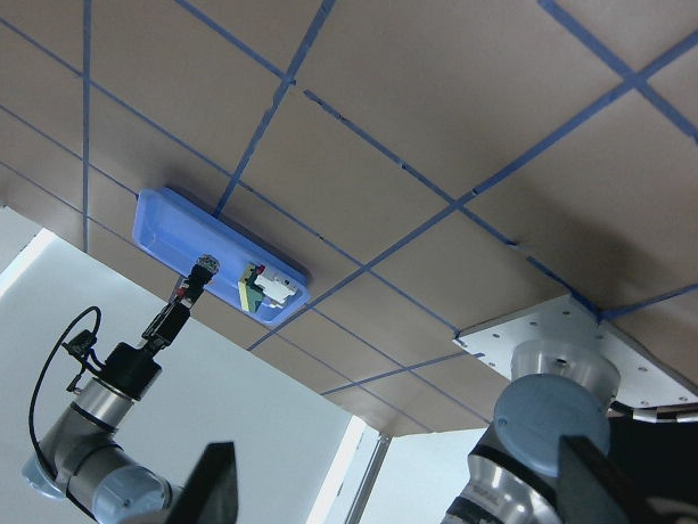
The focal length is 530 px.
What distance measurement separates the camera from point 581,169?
0.509 metres

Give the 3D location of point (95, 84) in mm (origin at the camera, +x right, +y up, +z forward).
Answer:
(-350, 244, 731)

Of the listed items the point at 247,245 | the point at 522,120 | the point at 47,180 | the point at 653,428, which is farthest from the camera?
the point at 47,180

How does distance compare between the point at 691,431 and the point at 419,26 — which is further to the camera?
the point at 691,431

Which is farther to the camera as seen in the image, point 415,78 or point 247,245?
point 247,245

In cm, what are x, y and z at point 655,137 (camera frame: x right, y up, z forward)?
(26.3, 10.7, 45.1)

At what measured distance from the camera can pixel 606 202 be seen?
0.529 meters

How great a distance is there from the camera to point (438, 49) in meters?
0.469

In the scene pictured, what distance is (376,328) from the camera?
98.6cm

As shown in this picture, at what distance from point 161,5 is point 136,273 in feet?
2.787

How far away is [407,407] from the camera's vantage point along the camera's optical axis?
1.264 metres

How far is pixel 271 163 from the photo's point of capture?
70.8 cm

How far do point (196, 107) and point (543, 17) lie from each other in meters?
0.439

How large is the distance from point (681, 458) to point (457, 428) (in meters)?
0.574

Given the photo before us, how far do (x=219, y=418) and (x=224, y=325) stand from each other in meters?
1.261

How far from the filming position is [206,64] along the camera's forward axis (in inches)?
23.95

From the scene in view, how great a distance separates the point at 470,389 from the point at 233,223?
1.799 ft

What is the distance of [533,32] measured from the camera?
1.385ft

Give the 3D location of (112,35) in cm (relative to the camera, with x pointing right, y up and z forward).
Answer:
(-28.4, 27.1, 63.6)

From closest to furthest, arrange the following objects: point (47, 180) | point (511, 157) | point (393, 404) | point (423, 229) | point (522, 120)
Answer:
1. point (522, 120)
2. point (511, 157)
3. point (423, 229)
4. point (47, 180)
5. point (393, 404)

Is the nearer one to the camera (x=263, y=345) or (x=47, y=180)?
(x=47, y=180)

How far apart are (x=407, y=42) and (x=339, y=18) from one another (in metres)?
0.067

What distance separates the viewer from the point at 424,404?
1203mm
